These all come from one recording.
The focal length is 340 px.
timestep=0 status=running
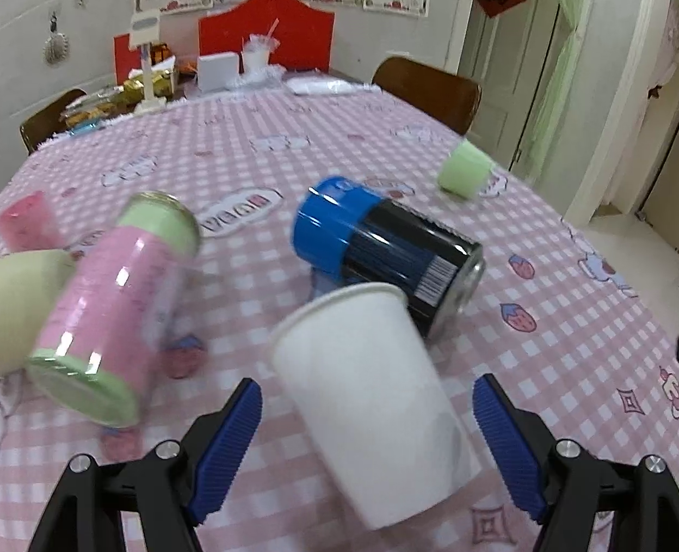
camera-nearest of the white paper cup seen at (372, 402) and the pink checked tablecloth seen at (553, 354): The white paper cup.
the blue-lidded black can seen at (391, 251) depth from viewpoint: 18 cm.
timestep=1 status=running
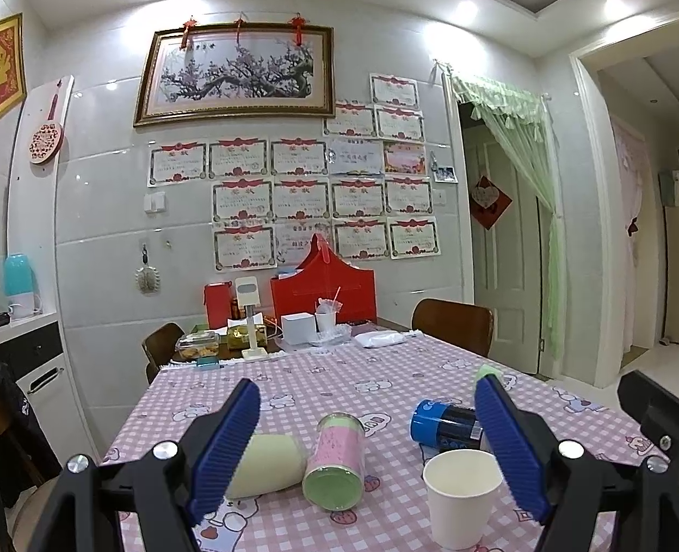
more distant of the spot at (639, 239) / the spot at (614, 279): The spot at (639, 239).
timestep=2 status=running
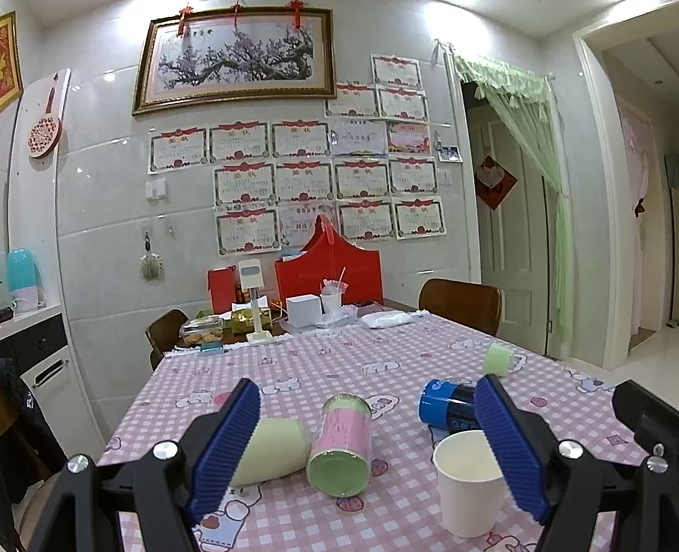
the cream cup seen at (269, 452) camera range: 33 cm.
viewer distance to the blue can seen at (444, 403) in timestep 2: 40 cm.
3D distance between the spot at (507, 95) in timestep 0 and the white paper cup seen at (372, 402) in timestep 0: 235 cm.
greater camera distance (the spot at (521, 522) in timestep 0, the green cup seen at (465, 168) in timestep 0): The green cup seen at (465, 168) in timestep 0.
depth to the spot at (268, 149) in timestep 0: 41 cm.
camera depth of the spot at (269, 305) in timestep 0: 22 cm.
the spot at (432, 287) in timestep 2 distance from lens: 129 cm.
